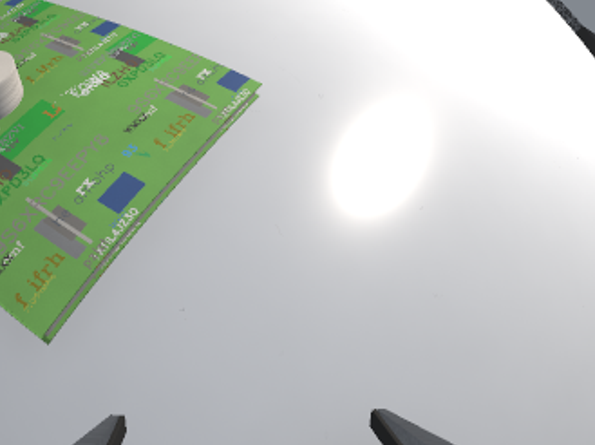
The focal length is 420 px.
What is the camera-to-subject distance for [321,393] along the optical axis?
0.508 feet

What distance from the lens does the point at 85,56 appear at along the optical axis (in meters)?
0.206

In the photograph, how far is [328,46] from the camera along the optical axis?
27.8 cm

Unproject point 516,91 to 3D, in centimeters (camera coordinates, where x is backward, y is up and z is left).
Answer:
(-33.0, 12.2, -19.8)

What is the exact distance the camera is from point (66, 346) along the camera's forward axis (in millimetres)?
137

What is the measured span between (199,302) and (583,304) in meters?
0.237

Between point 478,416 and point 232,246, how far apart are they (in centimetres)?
13.9

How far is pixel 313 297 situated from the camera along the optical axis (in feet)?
0.576

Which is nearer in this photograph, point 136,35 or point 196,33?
point 136,35

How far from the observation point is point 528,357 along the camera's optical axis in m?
0.192

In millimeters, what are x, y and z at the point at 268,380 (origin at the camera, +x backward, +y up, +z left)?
(-152, -61, 10)

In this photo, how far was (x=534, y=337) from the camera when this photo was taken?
0.199 meters

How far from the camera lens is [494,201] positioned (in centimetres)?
24.2

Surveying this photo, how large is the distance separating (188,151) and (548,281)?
218 mm

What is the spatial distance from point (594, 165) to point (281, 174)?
0.306 meters

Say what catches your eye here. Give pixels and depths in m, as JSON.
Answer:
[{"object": "book", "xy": [42, 158], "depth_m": 0.165}]
